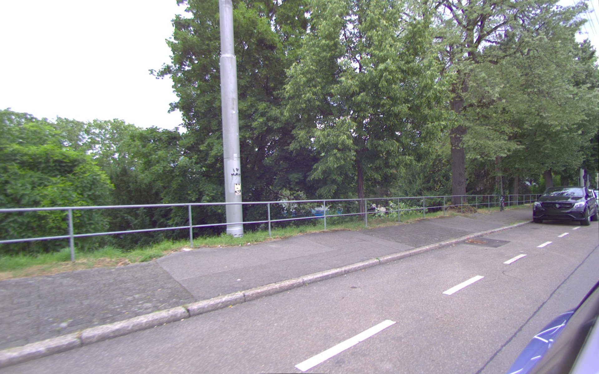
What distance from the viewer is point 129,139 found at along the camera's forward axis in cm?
1282

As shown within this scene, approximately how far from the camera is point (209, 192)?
11.8m

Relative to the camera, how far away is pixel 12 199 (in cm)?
613

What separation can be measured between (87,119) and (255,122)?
4624 centimetres

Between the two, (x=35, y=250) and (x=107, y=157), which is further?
(x=107, y=157)

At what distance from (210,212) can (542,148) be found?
72.3ft

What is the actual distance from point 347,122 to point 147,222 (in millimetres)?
12958

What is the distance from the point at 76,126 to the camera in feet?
144

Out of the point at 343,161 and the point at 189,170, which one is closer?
the point at 343,161

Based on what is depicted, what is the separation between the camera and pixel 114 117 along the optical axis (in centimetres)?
4288

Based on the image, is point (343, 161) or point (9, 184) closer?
point (9, 184)

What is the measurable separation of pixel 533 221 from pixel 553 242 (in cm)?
661

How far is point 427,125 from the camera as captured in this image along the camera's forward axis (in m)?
9.54

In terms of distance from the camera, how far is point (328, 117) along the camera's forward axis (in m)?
10.3

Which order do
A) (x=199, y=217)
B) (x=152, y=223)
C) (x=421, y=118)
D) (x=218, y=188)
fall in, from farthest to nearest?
(x=218, y=188)
(x=152, y=223)
(x=199, y=217)
(x=421, y=118)

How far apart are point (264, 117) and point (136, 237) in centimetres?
1052

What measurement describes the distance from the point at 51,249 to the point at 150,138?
6.40 meters

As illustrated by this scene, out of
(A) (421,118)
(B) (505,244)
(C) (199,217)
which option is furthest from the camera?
(C) (199,217)

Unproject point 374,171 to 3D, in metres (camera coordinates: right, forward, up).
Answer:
(2.62, 10.23, 0.39)

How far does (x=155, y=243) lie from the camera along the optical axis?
48.4 ft

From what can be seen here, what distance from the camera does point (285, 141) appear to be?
11457 millimetres

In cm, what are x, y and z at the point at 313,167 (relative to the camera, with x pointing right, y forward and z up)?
(64, 1081, 52)

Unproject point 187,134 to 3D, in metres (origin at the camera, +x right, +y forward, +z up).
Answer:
(-4.74, 13.61, 2.08)
